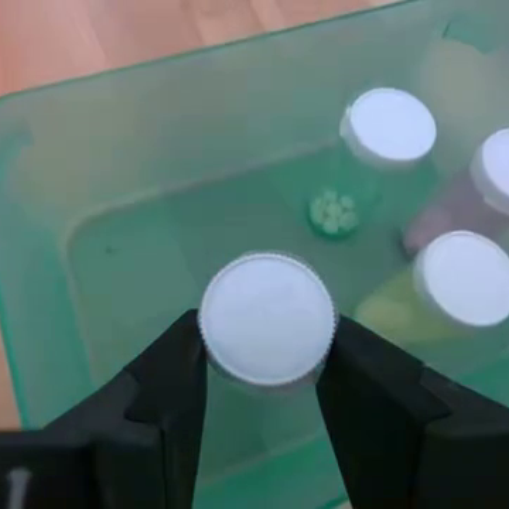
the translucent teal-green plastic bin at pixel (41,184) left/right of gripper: Left
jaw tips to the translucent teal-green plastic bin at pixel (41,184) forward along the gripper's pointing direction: 9.3 cm
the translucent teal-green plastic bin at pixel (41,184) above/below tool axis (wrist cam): Up: 1.6 cm
